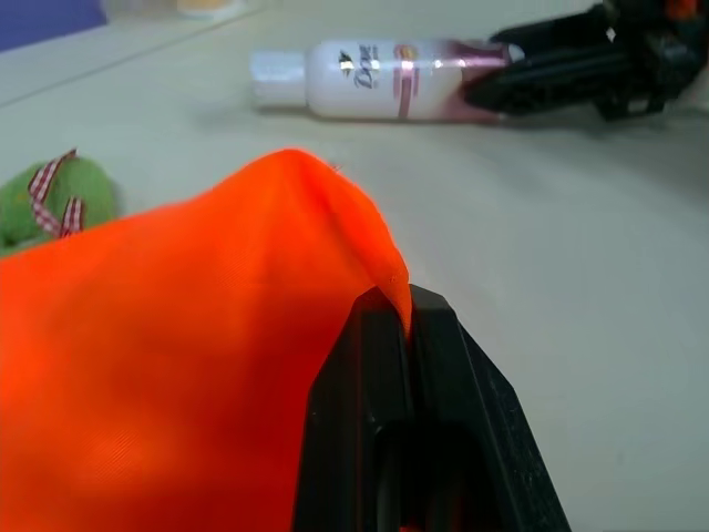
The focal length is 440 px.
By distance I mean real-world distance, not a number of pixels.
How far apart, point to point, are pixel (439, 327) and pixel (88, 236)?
13.3 centimeters
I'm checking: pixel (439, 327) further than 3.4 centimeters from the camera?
yes
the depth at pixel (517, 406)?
6.4 centimeters
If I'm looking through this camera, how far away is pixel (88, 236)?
14.9 centimeters
